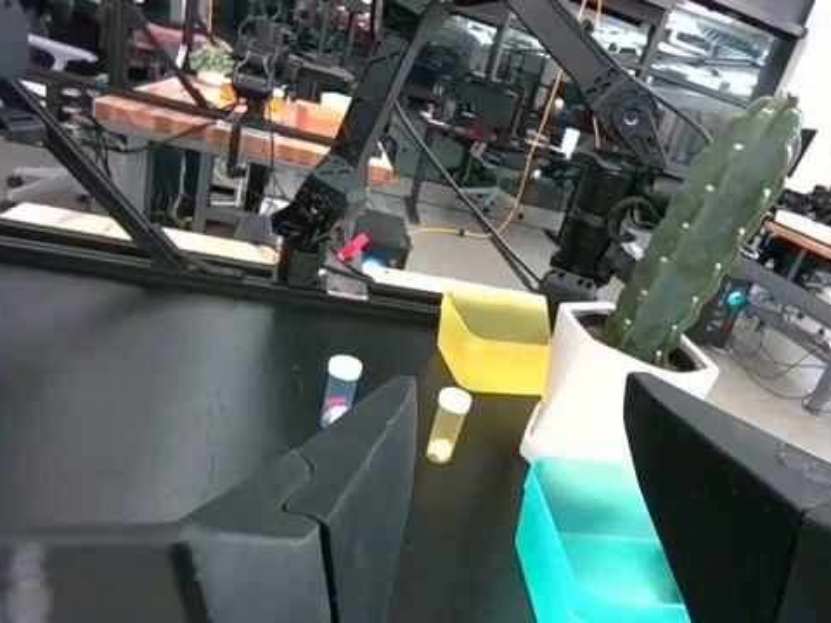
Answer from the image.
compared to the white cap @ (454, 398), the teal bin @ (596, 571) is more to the right in this shot.
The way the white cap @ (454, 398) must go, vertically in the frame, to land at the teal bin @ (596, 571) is down.
